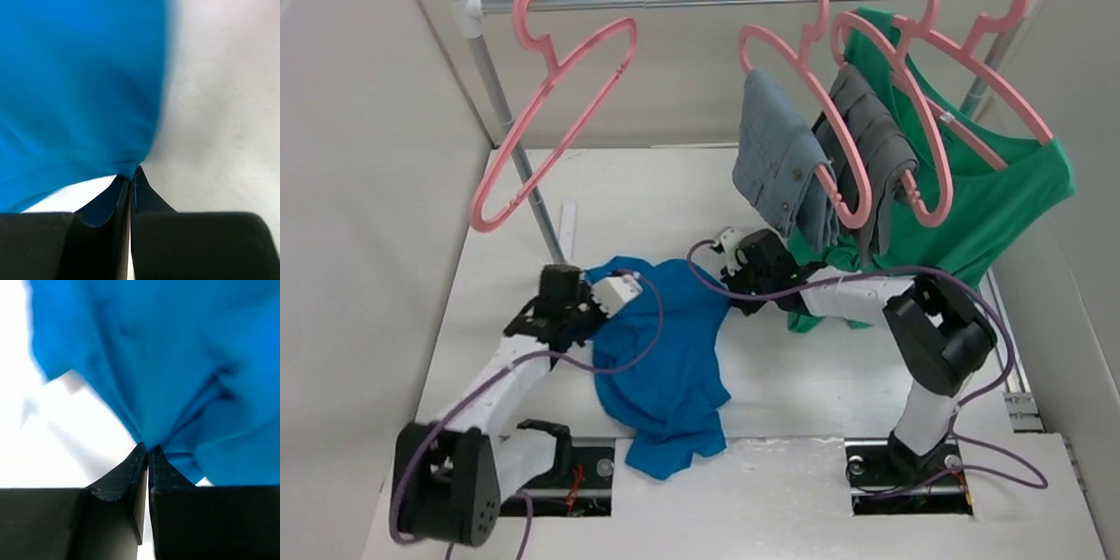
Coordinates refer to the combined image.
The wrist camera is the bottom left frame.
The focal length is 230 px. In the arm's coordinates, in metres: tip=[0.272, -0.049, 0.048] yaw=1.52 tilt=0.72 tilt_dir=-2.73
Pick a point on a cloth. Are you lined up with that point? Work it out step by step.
Cloth: at (213, 367)
Where the gripper would land if lowered vertically: (155, 441)
Offset right in the image ≈ 0.037 m
Offset up in the image ≈ 0.051 m
Image right, in the arm's axes = (cos(yaw), sin(yaw)) = (cos(1.52), sin(1.52)) = (0.051, 0.999)
Image up, in the arm's axes = (-sin(yaw), cos(yaw)) = (-0.999, 0.051)
Move = offset right × image right + offset up × image up = 0.037 × (0.051, 0.999) + 0.051 × (-0.999, 0.051) = (-0.049, 0.040) m
Target = tip + move = (0.272, -0.049) + (-0.049, 0.040) = (0.223, -0.009) m
Distance to move = √((-0.049)² + 0.040²) = 0.063 m
Lined up (within 0.02 m)? 0.063 ≥ 0.02, so no
